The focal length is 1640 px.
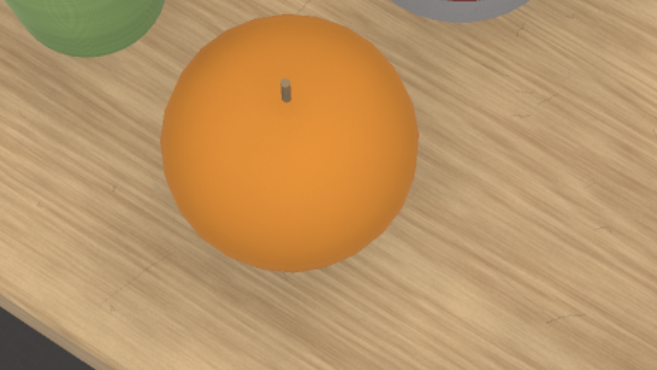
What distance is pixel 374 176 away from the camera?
1.422 feet

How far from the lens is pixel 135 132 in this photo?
19.53 inches

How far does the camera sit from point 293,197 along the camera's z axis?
0.427 meters

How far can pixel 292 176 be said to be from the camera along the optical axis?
1.397 feet

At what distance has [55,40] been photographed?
491 millimetres
